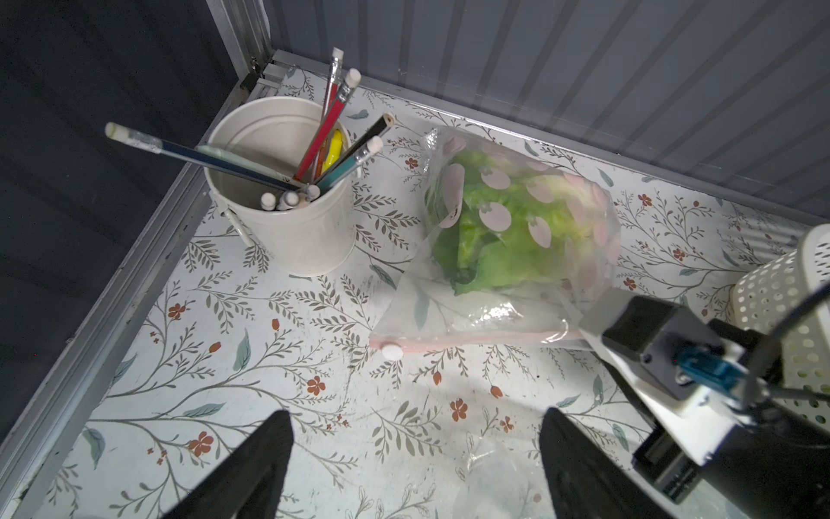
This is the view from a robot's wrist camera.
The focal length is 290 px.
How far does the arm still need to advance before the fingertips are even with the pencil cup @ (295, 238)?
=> About 136 mm along the axis.
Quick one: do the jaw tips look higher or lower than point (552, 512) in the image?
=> The jaw tips are higher in the image.
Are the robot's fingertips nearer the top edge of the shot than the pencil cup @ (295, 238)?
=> No.
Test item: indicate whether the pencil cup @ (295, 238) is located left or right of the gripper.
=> That's left.
